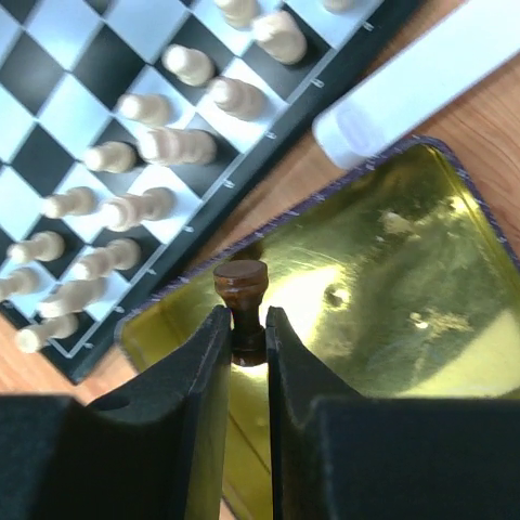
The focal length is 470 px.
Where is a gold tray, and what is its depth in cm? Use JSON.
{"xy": [405, 293], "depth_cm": 23.8}
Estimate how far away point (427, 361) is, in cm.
24.6
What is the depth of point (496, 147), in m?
0.217
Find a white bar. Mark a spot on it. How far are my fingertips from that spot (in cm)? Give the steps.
Where the fingertips would meet: at (250, 318), depth ≈ 14.9 cm
White bar: at (491, 27), depth ≈ 18.9 cm
Forward = object depth - fingertip depth = 18.9 - 14.9 = 4.0 cm
Right of the fingertips ≈ 9.7 cm
Down from the fingertips ≈ -11.3 cm
Total distance = √(forward² + right² + down²) = √(4.0² + 9.7² + (-11.3)²) = 15.4 cm
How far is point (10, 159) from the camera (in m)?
0.253
